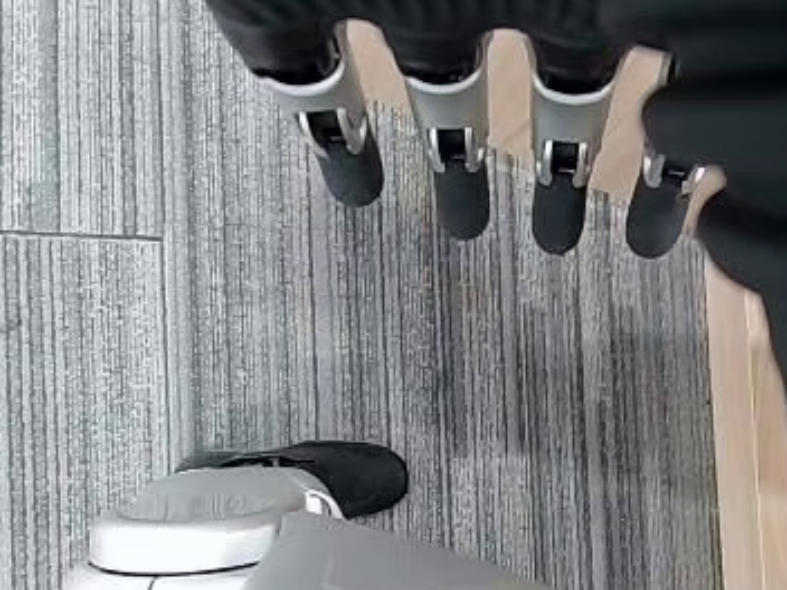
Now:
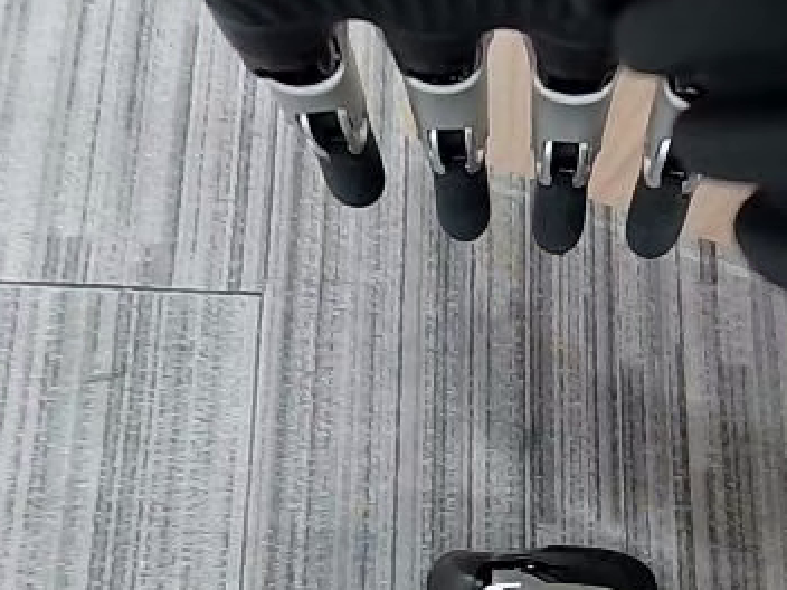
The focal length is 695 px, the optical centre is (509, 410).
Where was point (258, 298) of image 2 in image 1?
[157, 243]
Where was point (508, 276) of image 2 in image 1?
[415, 220]
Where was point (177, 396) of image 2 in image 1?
[82, 348]
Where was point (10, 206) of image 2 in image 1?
out of view
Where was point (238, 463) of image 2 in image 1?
[154, 414]
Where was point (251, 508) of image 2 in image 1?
[172, 457]
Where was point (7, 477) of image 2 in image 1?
out of view
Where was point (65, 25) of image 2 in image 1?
out of view
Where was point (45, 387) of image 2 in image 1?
out of view
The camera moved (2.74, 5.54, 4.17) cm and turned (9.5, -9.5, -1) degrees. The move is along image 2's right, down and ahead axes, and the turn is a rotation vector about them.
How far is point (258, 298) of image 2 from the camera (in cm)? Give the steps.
Same point in image 1: (157, 243)
Lens distortion: small
Without the rotation = (157, 243) rotated by (-9.5, 9.5, 1) degrees = (300, 364)
Parallax in y = 364 - 298 = 66 px
Pixels from centre = 364 - 410 = -46 px
Depth = (focal length * move down - pixels from centre * move ahead) / parallax = (695 * 5.54 - (-46) * 4.17) / 66 = (3850.3 - (-191.82)) / 66 = 4042.12 / 66 = 61.2 cm
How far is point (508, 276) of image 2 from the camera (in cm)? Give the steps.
Same point in image 1: (415, 220)
Lens distortion: small
Without the rotation = (415, 220) rotated by (-9.5, 9.5, 1) degrees = (534, 340)
Parallax in y = 340 - 276 = 64 px
Pixels from centre = 340 - 410 = -70 px
Depth = (focal length * move down - pixels from centre * move ahead) / parallax = (695 * 5.54 - (-70) * 4.17) / 64 = (3850.3 - (-291.9)) / 64 = 4142.2 / 64 = 64.7 cm
